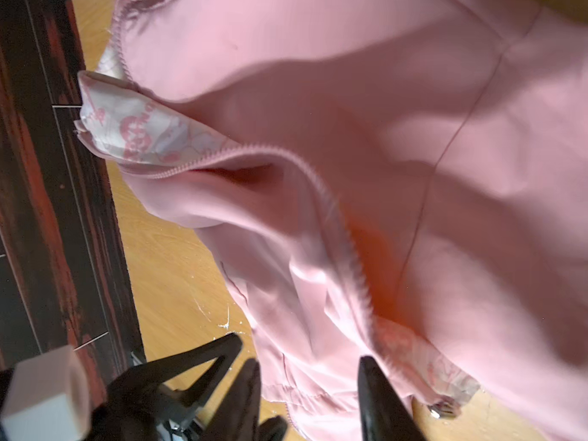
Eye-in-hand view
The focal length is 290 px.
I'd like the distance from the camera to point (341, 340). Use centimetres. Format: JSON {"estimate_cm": 20.9}
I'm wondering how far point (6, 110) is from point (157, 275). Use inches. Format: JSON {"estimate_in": 13.8}
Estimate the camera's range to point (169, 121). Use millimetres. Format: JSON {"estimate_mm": 214}
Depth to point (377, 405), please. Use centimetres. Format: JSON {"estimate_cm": 7.2}
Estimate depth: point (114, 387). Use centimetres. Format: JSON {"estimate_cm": 20.3}
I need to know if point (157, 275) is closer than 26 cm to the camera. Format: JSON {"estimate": false}
